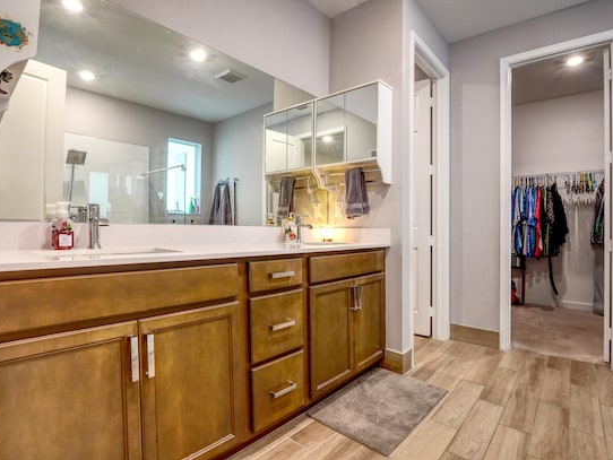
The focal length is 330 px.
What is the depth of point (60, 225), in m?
1.321
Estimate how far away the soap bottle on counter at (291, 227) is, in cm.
227.7
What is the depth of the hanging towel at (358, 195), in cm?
236.1
